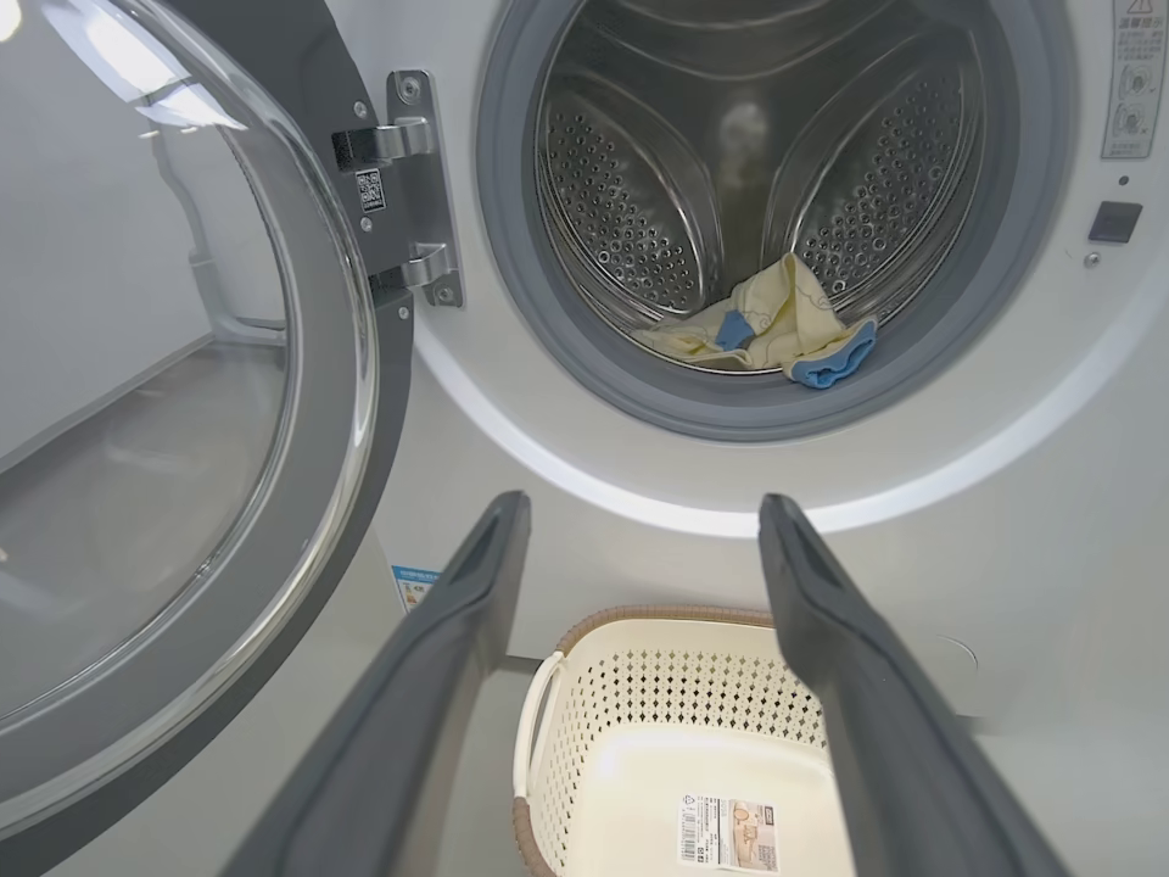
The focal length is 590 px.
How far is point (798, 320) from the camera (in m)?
0.46
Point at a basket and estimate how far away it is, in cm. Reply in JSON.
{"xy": [674, 769], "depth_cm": 51.6}
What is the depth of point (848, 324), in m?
0.45
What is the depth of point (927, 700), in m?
0.06
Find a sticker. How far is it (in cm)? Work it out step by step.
Location: (727, 838)
Endpoints: (679, 830), (776, 838)
Apparent size = √((776 − 679)² + (838 − 830)²) = 97 px
Actual size ≈ 7.8 cm
Depth = focal length × actual size ÷ apparent size = 590 × 7.8 ÷ 97 = 47.4 cm
